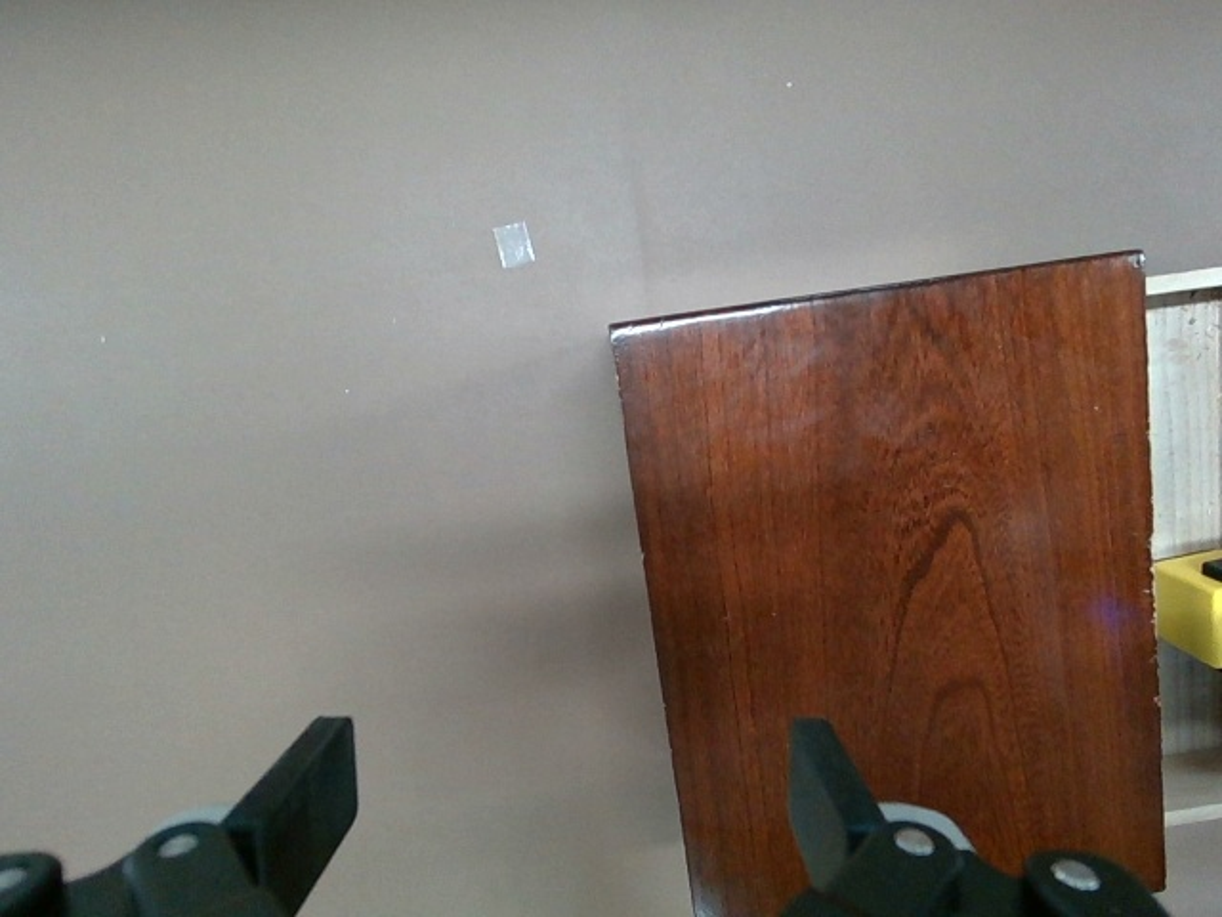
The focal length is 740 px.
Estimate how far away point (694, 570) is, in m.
0.359
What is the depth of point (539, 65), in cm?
51.6
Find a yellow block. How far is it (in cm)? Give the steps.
Pixel: (1186, 593)
Endpoints: (1187, 556), (1187, 652)
Span in the image = 652 − 556 = 96 px
True span ≈ 5.8 cm
Distance from the camera = focal length × true span / span in the image = 740 × 5.8 / 96 = 44.7 cm
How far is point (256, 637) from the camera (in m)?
0.575
